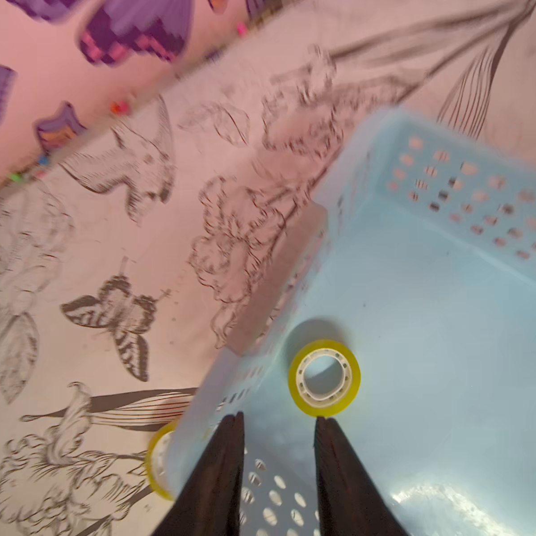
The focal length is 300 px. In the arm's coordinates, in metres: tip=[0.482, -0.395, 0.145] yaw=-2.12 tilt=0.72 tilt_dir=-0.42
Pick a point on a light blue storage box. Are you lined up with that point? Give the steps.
Light blue storage box: at (525, 317)
Going straight down, the gripper lands at: (298, 385)
Gap right in the picture ≈ 0.150 m
Gap up in the picture ≈ 0.040 m
Picture right, in the arm's axes = (cos(yaw), sin(yaw)) = (cos(-2.12), sin(-2.12)) = (-0.522, -0.853)
Picture up, in the arm's axes = (-sin(yaw), cos(yaw)) = (0.853, -0.522)
Move = gap right × picture right + gap up × picture up = 0.150 × (-0.522, -0.853) + 0.040 × (0.853, -0.522) = (-0.044, -0.149) m
Goal = tip + move = (0.482, -0.395) + (-0.044, -0.149) = (0.438, -0.544) m
Length of the move = √((-0.044)² + (-0.149)²) = 0.155 m
Lined up (within 0.02 m)? 0.155 ≥ 0.02, so no
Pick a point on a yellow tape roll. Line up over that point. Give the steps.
Yellow tape roll: at (319, 404)
Going straight down, the gripper lands at: (298, 385)
Gap right in the picture ≈ 0.013 m
Gap up in the picture ≈ -0.012 m
Picture right, in the arm's axes = (cos(yaw), sin(yaw)) = (cos(-2.12), sin(-2.12)) = (-0.522, -0.853)
Picture up, in the arm's axes = (-sin(yaw), cos(yaw)) = (0.853, -0.522)
Move = gap right × picture right + gap up × picture up = 0.013 × (-0.522, -0.853) + (-0.012) × (0.853, -0.522) = (-0.017, -0.005) m
Goal = tip + move = (0.482, -0.395) + (-0.017, -0.005) = (0.465, -0.400) m
Length of the move = √((-0.017)² + (-0.005)²) = 0.018 m
Lined up before the move (within 0.02 m)? 0.018 < 0.02, so yes
